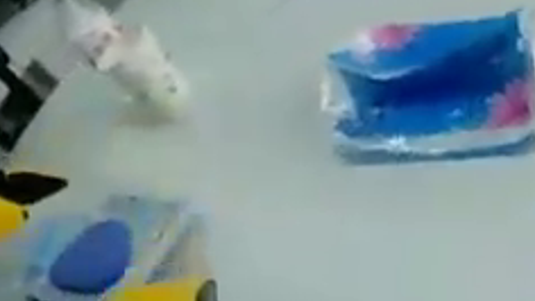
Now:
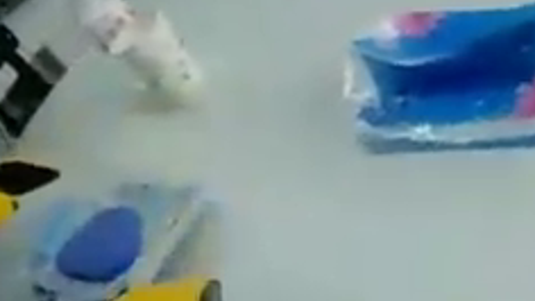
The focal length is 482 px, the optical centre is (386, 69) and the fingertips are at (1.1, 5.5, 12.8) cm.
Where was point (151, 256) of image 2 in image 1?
[140, 267]
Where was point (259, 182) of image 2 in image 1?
[245, 192]
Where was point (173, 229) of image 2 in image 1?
[160, 242]
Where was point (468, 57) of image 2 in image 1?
[440, 69]
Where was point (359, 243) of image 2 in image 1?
[339, 251]
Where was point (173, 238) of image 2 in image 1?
[161, 250]
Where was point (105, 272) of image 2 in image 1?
[96, 284]
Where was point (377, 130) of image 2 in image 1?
[354, 141]
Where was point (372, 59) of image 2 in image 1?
[349, 73]
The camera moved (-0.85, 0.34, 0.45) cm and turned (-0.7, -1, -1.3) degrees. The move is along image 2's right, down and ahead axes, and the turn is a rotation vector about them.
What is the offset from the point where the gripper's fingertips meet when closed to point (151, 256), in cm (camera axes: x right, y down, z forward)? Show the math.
In image 1: (140, 267)
Lens distortion: too large to triangulate
Depth ≈ 26.6 cm
Right of the camera ≈ -15.2 cm
Down from the camera ≈ 12.1 cm
Offset = (right, down, depth) − fingertips = (-15.2, 12.1, 26.6) − (1.1, 5.5, 12.8) = (-16.3, 6.6, 13.8) cm
Between the fingers? no
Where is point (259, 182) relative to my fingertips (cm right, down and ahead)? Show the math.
In image 1: (245, 192)
Lens distortion: small
Without the rotation = (245, 192) rotated by (0.7, 1, 1.3) degrees = (252, 182)
Parallax in x = 252 − 259 = -7 px, too small to triangulate
Depth ≈ 31.2 cm
Right of the camera ≈ -8.6 cm
Down from the camera ≈ 7.7 cm
Offset = (right, down, depth) − fingertips = (-8.6, 7.7, 31.2) − (1.1, 5.5, 12.8) = (-9.7, 2.2, 18.4) cm
Between the fingers? no
